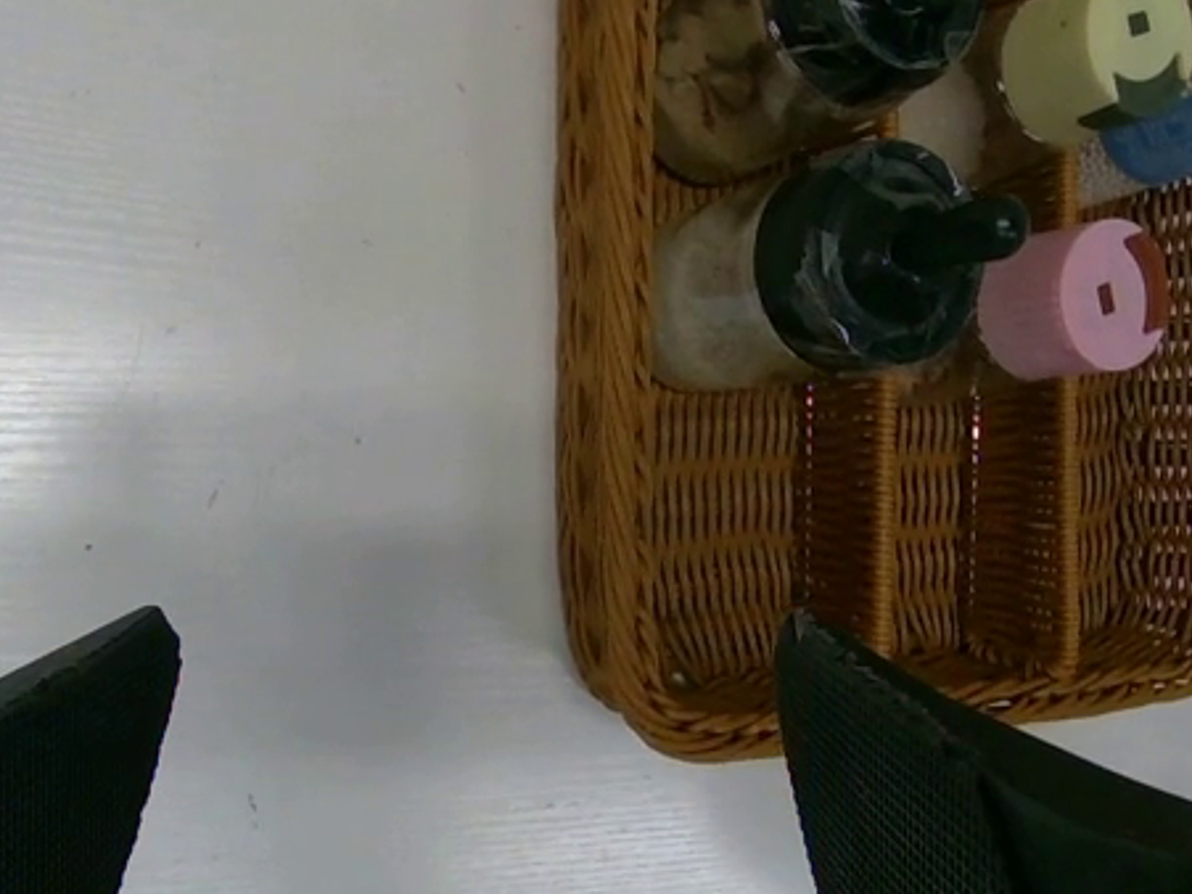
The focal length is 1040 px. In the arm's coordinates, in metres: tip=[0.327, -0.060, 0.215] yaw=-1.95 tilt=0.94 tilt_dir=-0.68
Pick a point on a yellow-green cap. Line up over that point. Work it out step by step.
Yellow-green cap: pixel (1100, 54)
Going straight down, the gripper lands at: (261, 554)
Offset right in the picture ≈ 0.229 m
Offset up in the picture ≈ 0.153 m
Picture right, in the arm's axes = (cos(yaw), sin(yaw)) = (cos(-1.95), sin(-1.95)) = (-0.370, -0.929)
Picture up, in the arm's axes = (-sin(yaw), cos(yaw)) = (0.929, -0.370)
Move = offset right · picture right + offset up · picture up = 0.229 · (-0.370, -0.929) + 0.153 · (0.929, -0.370) = (0.057, -0.269) m
Goal = tip + move = (0.327, -0.060) + (0.057, -0.269) = (0.384, -0.329) m
Length of the move = √(0.057² + (-0.269)²) = 0.275 m
Lined up before the move (within 0.02 m)? 0.275 ≥ 0.02, so no
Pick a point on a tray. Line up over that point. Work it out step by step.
Tray: pixel (1042, 548)
Going straight down, the gripper lands at: (261, 554)
Offset right in the picture ≈ 0.285 m
Offset up in the picture ≈ 0.001 m
Picture right, in the arm's axes = (cos(yaw), sin(yaw)) = (cos(-1.95), sin(-1.95)) = (-0.370, -0.929)
Picture up, in the arm's axes = (-sin(yaw), cos(yaw)) = (0.929, -0.370)
Move = offset right · picture right + offset up · picture up = 0.285 · (-0.370, -0.929) + 0.001 · (0.929, -0.370) = (-0.105, -0.265) m
Goal = tip + move = (0.327, -0.060) + (-0.105, -0.265) = (0.222, -0.325) m
Length of the move = √((-0.105)² + (-0.265)²) = 0.285 m
Lined up before the move (within 0.02 m)? 0.285 ≥ 0.02, so no
